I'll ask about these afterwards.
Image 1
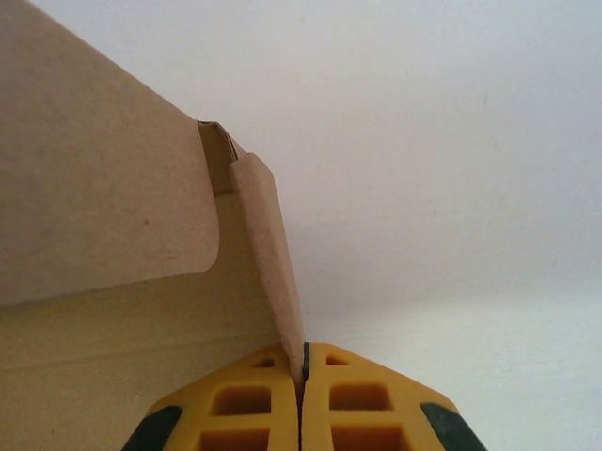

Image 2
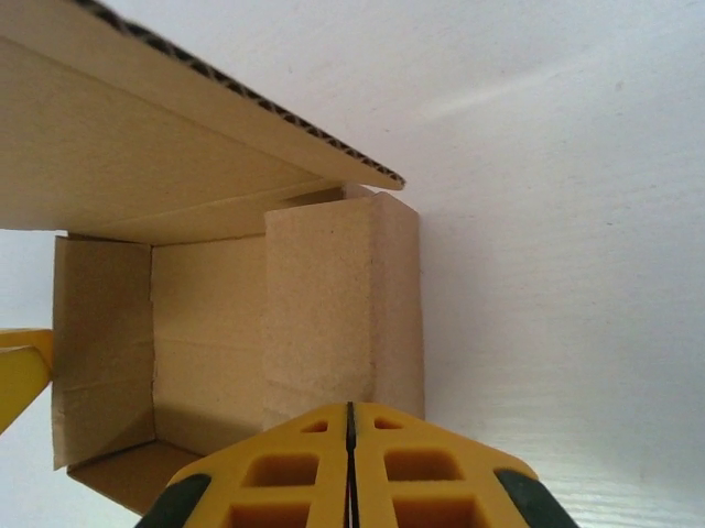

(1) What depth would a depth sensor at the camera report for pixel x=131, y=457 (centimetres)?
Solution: 18.4 cm
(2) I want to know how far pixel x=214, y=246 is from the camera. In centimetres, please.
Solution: 17.7 cm
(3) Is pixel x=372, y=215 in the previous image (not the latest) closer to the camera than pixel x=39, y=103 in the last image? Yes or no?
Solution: no
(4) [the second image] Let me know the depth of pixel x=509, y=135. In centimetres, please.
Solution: 11.9 cm
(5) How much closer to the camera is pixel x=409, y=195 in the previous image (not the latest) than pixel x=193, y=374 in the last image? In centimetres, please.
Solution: 2.4 cm
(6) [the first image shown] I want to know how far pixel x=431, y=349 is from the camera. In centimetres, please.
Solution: 15.3 cm
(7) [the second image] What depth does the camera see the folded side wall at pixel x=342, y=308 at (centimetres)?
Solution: 10.2 cm
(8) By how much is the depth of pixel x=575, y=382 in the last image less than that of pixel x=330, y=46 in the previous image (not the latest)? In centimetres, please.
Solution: 6.1 cm
